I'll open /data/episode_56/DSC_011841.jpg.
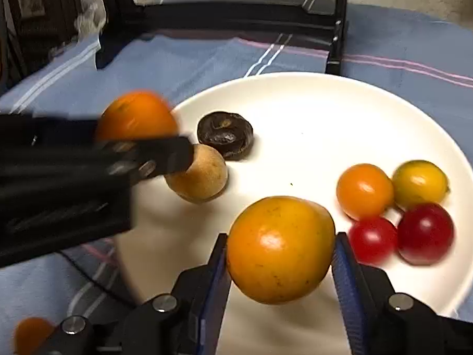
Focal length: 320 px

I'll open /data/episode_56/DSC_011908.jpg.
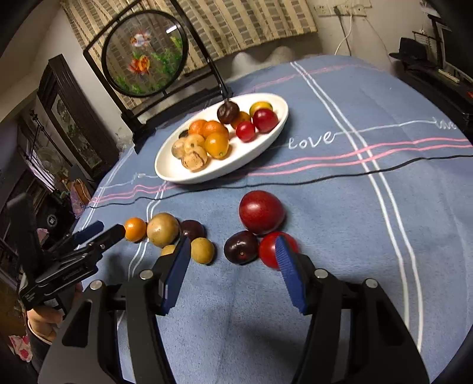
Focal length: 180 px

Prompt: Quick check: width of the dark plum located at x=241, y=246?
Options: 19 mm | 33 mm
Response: 33 mm

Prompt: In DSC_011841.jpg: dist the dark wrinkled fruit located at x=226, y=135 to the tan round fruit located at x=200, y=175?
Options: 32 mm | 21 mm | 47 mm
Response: 47 mm

